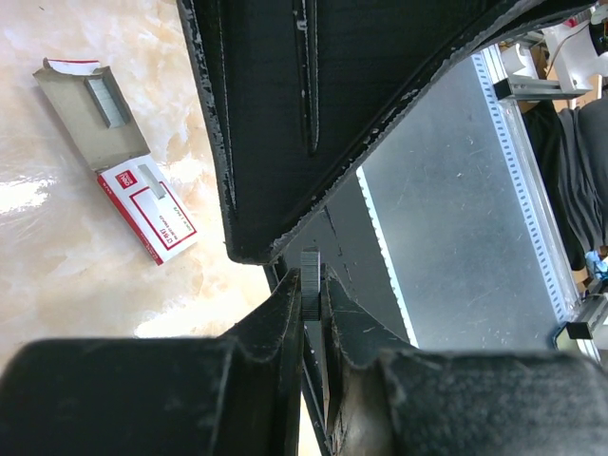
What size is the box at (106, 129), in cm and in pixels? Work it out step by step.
Physical size ≈ 14.7 cm
Opposite edges: (65, 61), (180, 252)
Size in the image = √((180 − 65)² + (252 − 61)²) = 223 px
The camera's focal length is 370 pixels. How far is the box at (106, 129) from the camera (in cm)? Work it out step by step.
Depth = focal length × physical size / size in the image = 370 × 14.7 / 223 = 24.4 cm
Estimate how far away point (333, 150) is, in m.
0.086
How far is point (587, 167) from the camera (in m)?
0.939
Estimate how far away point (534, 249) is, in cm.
60.9
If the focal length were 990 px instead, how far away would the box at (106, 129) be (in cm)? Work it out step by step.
Depth = focal length × physical size / size in the image = 990 × 14.7 / 223 = 65.3 cm
